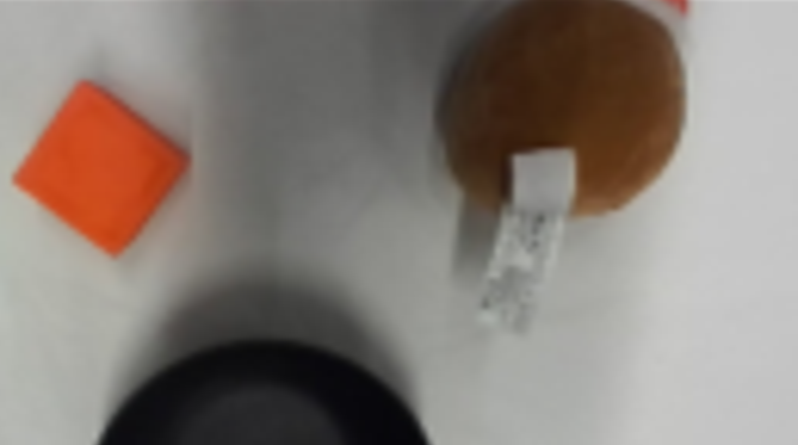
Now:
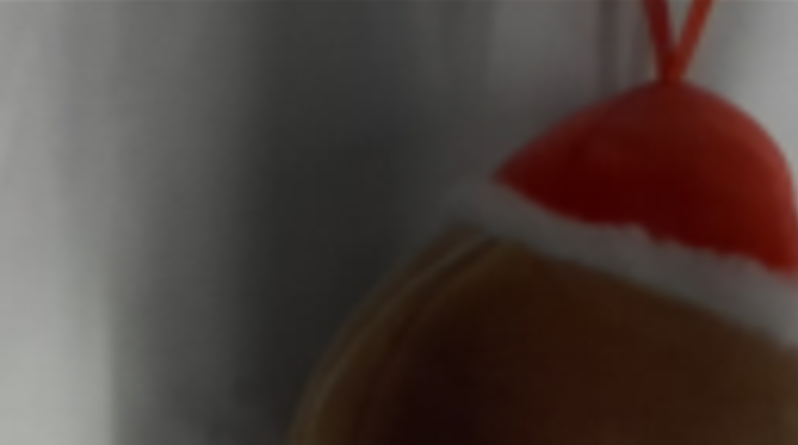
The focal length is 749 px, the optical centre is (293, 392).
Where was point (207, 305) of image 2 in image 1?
[419, 55]
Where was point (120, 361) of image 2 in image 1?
[380, 82]
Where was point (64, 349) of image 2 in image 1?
[357, 76]
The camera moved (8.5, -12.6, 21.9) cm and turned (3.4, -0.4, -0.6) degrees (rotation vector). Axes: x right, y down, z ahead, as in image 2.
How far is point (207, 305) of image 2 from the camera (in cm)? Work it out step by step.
Match in image 1: (419, 55)
Lens distortion: small
Corrected for the turn = (419, 55) rotated by (-3.4, 0.4, 0.6) degrees = (424, 108)
Shift in x = 424 - 207 = 217 px
Pixels from centre = 424 - 293 = 131 px
Depth = (focal length · move right - pixels from centre · move ahead) / shift = (749 · 8.5 - 131 · 21.9) / 217 = (6366.5 - 2868.9) / 217 = 3497.6 / 217 = 16.1 cm
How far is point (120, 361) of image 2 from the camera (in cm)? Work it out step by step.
Match in image 1: (380, 82)
Lens distortion: small
Corrected for the turn = (380, 82) rotated by (-3.4, 0.4, 0.6) degrees = (386, 134)
Shift in x = 386 - 120 = 266 px
Pixels from centre = 386 - 293 = 93 px
Depth = (focal length · move right - pixels from centre · move ahead) / shift = (749 · 8.5 - 93 · 21.9) / 266 = (6366.5 - 2036.7) / 266 = 4329.8 / 266 = 16.3 cm
